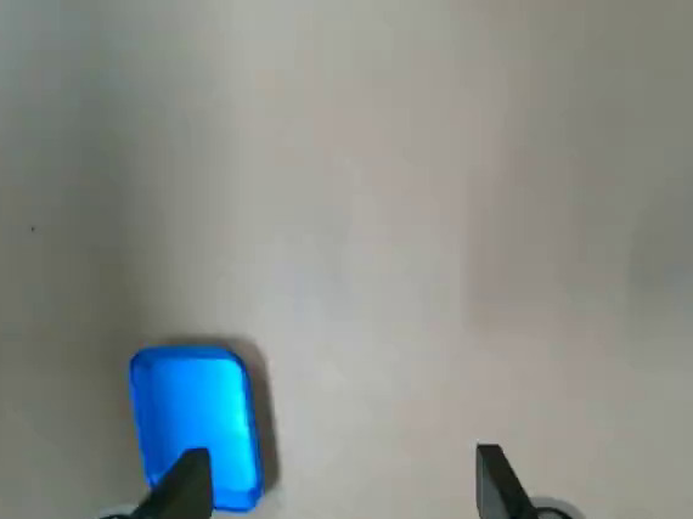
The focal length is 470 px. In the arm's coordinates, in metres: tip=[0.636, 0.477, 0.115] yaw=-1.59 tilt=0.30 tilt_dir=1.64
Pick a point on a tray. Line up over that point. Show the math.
Tray: at (197, 423)
Spot straight below the gripper: (418, 356)
Gap right in the picture ~ -0.143 m
Gap up in the picture ~ -0.055 m
Picture right, in the arm's axes = (cos(yaw), sin(yaw)) = (cos(-1.59), sin(-1.59)) = (-0.019, -1.000)
Picture up, in the arm's axes = (-sin(yaw), cos(yaw)) = (1.000, -0.019)
Move = gap right * picture right + gap up * picture up = -0.143 * (-0.019, -1.000) + (-0.055) * (1.000, -0.019) = (-0.052, 0.144) m
Goal = tip + move = (0.636, 0.477) + (-0.052, 0.144) = (0.584, 0.621) m
Distance to move = sqrt((-0.052)**2 + 0.144**2) = 0.153 m
Lined up before moving (within 0.02 m)? 0.153 >= 0.02, so no
